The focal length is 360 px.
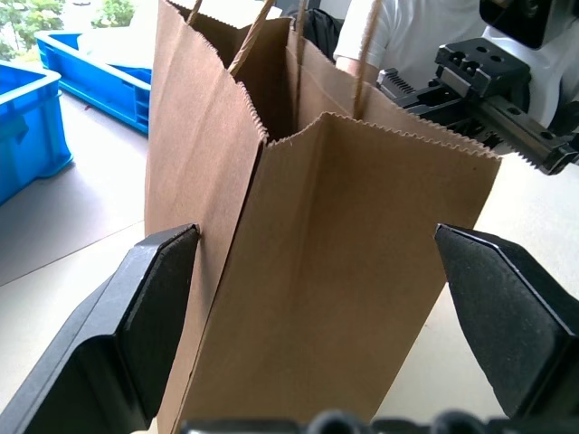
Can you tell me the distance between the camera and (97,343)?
0.189 ft

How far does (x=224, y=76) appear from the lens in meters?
0.107

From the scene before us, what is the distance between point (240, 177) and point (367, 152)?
0.127 ft

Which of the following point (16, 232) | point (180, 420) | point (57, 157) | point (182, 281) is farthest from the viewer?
point (57, 157)

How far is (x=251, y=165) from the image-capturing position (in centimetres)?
8.0

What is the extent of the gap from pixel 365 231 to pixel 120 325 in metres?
0.077

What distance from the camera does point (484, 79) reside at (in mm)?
159

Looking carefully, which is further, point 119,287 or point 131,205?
point 131,205

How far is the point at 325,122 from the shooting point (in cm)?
9.4

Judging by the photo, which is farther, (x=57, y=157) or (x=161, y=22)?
(x=57, y=157)

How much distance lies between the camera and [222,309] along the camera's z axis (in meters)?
0.095

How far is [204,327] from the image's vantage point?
9.6 centimetres

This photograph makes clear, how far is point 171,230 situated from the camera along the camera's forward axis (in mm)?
90

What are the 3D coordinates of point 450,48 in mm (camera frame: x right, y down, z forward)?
(79, -85, 174)

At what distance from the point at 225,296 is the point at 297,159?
39 mm

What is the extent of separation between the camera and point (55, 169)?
336 millimetres

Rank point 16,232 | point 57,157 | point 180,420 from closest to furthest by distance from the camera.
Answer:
point 180,420, point 16,232, point 57,157

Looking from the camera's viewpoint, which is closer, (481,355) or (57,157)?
(481,355)

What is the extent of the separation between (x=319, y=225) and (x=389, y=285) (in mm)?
36

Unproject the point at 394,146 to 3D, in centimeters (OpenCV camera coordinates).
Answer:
(3.0, -2.1, 10.1)

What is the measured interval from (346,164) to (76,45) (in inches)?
20.73

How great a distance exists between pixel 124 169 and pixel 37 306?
177mm

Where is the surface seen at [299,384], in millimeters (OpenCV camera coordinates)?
(4, 63, 137)
